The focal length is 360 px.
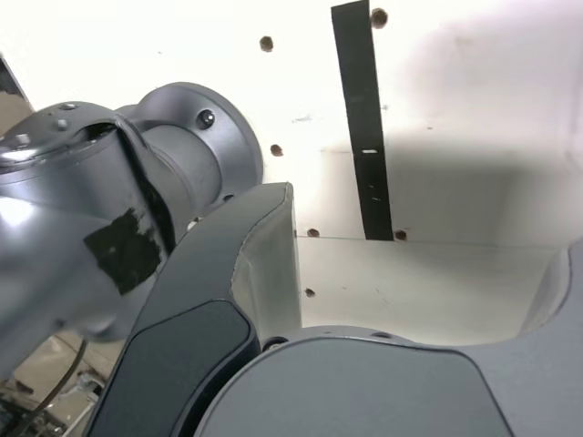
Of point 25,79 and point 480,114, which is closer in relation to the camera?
point 480,114

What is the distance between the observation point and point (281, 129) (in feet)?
0.77

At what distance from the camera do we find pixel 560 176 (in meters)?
0.19

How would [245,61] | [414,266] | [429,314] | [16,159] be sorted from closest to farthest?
1. [16,159]
2. [245,61]
3. [414,266]
4. [429,314]

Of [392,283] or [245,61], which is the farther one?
[392,283]

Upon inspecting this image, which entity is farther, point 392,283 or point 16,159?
point 392,283

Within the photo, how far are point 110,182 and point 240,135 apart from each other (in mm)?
94

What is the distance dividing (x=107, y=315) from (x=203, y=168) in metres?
0.10

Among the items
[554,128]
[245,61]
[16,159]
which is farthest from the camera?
[245,61]

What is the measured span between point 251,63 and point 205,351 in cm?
19.2

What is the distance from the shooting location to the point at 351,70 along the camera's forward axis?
7.76 inches

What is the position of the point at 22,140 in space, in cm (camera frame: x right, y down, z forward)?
(-11.4, -3.4, 15.1)

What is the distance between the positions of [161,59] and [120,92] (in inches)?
2.00

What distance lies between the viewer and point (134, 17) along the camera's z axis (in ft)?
0.74

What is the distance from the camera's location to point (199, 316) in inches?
2.82

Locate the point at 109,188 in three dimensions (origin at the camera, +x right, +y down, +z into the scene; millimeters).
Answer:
(-84, -14, 166)

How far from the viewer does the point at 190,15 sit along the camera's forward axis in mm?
212

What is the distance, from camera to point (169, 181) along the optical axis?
201mm

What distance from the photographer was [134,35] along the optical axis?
0.23 metres

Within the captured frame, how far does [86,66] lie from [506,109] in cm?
28.0

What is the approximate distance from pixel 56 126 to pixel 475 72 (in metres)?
0.20

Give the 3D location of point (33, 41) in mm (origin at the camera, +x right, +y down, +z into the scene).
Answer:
(-193, -134, 266)

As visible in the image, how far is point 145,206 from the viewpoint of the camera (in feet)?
0.61
